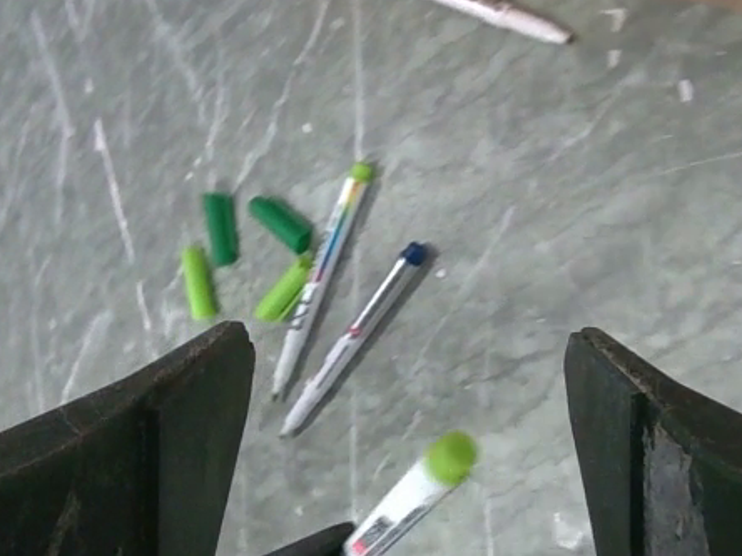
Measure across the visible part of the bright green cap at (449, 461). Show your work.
Real size ≈ 1.1 cm
Opposite edges: (433, 477), (471, 440)
Size in the image = √((471 − 433)² + (477 − 440)²) = 53 px
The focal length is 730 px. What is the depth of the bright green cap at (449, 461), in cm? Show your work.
Depth = focal length × real size ÷ size in the image = 730 × 1.1 ÷ 53 = 15.2 cm
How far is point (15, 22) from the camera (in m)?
0.52
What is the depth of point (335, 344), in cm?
35.6
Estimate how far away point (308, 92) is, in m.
0.37
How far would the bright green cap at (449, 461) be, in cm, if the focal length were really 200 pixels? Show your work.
Depth = focal length × real size ÷ size in the image = 200 × 1.1 ÷ 53 = 4.2 cm
